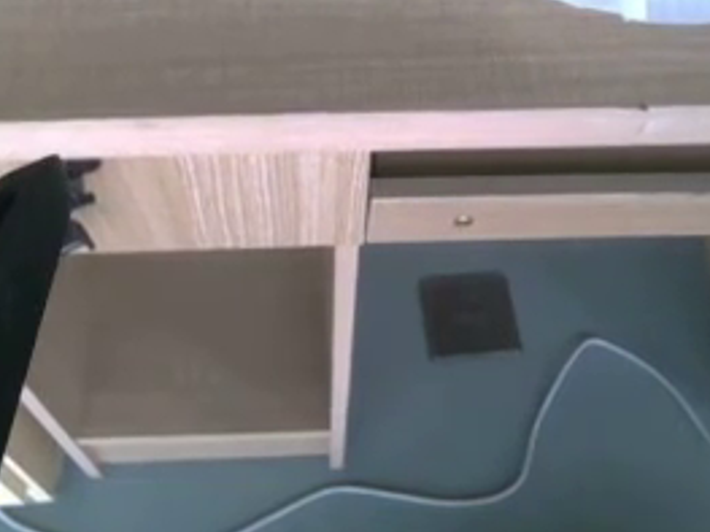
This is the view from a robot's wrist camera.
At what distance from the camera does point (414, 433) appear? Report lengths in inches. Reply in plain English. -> The depth of point (414, 433) is 40.9 inches.
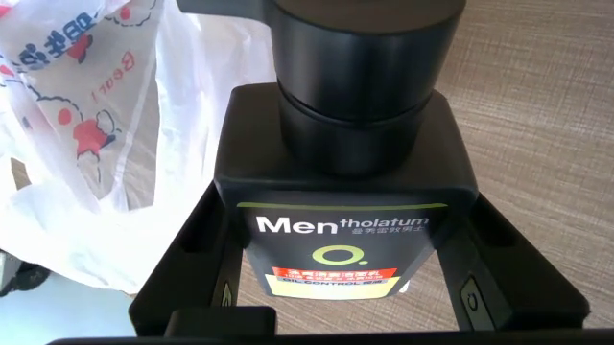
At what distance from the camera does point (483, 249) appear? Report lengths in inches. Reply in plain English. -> The depth of point (483, 249) is 3.2 inches.
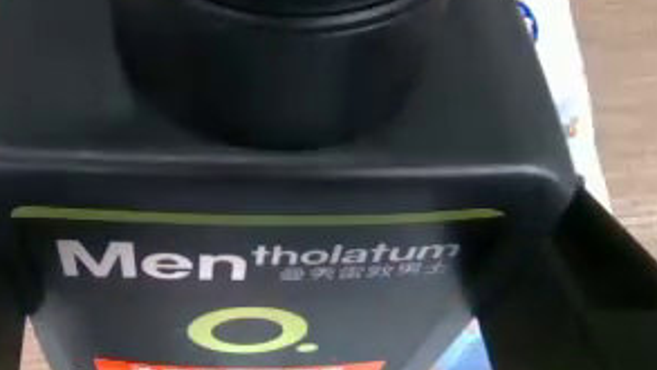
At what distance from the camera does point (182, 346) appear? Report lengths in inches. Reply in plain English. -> The depth of point (182, 346) is 4.3 inches.
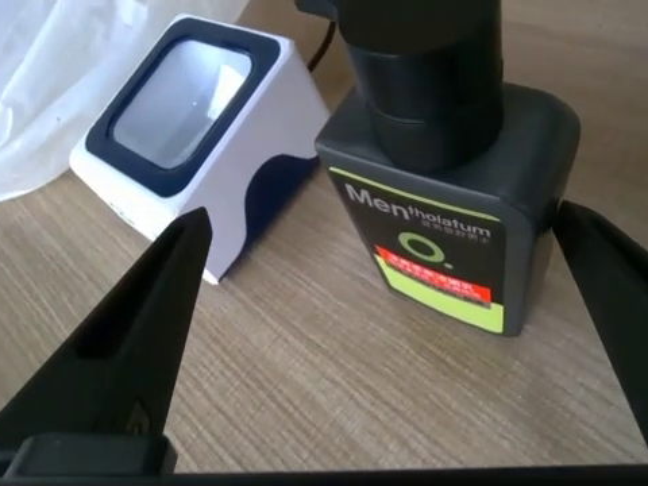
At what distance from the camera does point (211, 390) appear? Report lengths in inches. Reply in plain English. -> The depth of point (211, 390) is 8.5 inches.
